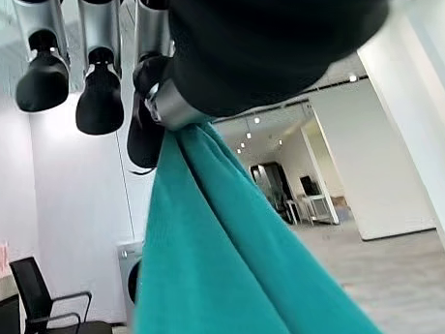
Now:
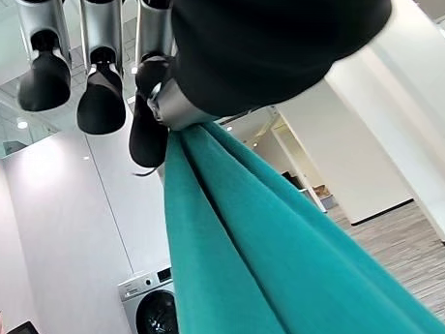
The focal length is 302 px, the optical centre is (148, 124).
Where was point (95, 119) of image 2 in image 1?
on the gripper
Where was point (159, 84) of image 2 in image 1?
on the gripper
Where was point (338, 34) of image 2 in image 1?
on the gripper
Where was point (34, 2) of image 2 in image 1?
on the gripper
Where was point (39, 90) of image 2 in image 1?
on the gripper
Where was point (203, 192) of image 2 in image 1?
on the gripper
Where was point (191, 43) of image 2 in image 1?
on the gripper
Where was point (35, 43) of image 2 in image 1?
on the gripper
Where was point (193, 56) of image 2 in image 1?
on the gripper
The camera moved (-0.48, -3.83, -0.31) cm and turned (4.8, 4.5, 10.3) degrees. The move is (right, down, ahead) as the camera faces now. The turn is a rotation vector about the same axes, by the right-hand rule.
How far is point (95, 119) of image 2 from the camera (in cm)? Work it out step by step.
Same point in image 1: it moves with the camera, so can't triangulate
Estimated depth ≈ 14.1 cm
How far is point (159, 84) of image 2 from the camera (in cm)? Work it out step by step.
Same point in image 1: it moves with the camera, so can't triangulate
Estimated depth ≈ 11.3 cm
